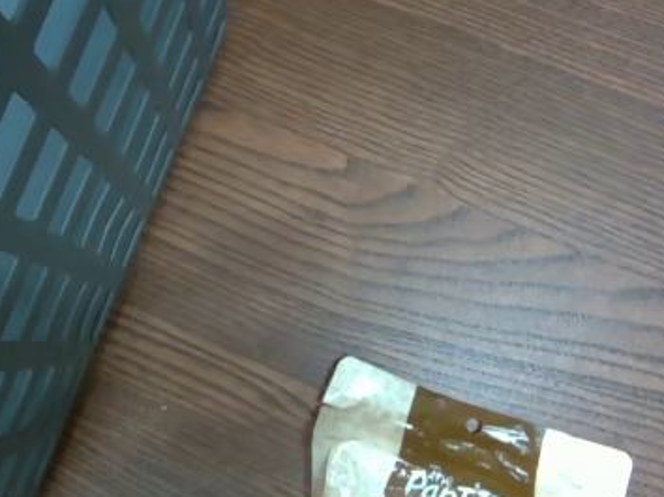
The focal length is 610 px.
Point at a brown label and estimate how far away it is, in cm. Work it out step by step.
Location: (464, 477)
Edge pixels: (402, 446), (534, 489)
Span in pixels = √((534 − 402)² + (489 − 446)²) = 139 px
Real span ≈ 6.9 cm
Depth = focal length × real span ÷ span in pixels = 610 × 6.9 ÷ 139 = 30.3 cm
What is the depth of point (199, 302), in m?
0.33
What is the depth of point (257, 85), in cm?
33.9
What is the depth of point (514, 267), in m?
0.33
